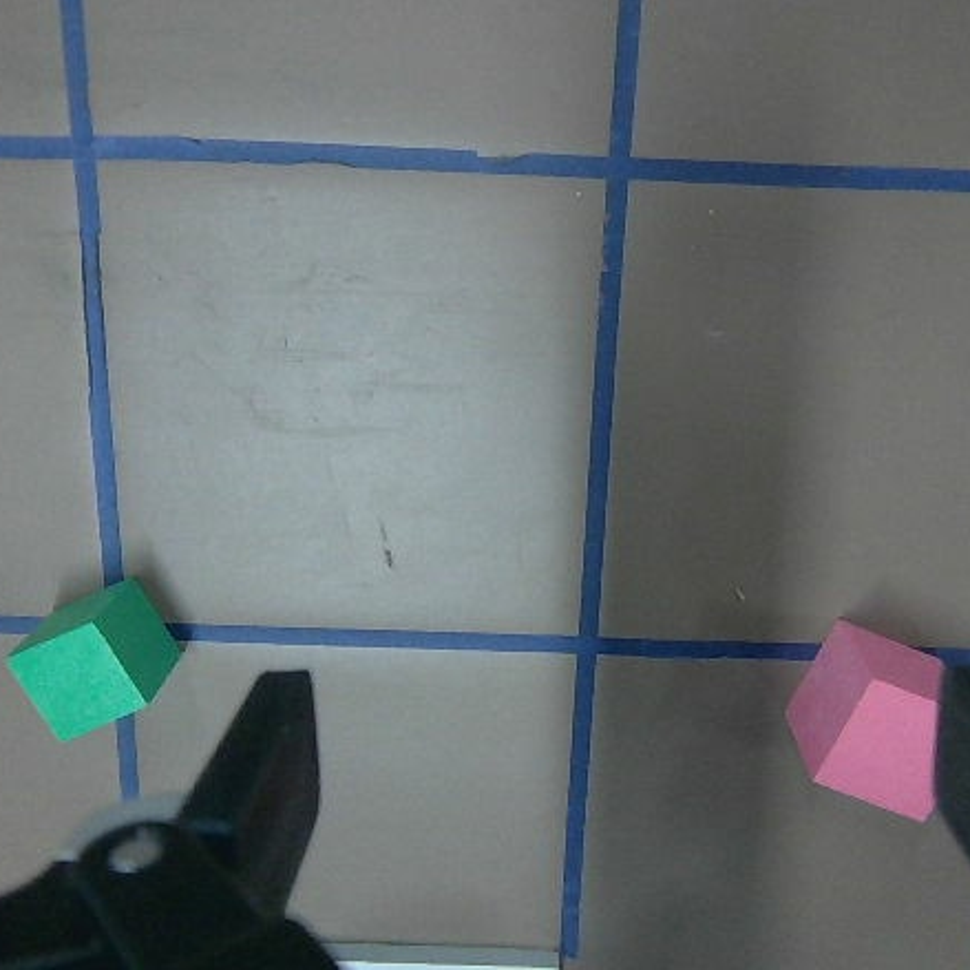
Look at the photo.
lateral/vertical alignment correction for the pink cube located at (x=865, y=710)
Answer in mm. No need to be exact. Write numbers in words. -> One hundred twenty-five millimetres right, one hundred forty-seven millimetres down
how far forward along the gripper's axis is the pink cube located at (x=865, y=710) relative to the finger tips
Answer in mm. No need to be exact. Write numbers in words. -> Two hundred eighty-nine millimetres
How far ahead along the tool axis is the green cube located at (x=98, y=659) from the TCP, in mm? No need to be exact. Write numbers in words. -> Two hundred ninety-three millimetres
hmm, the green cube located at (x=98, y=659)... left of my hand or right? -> Left
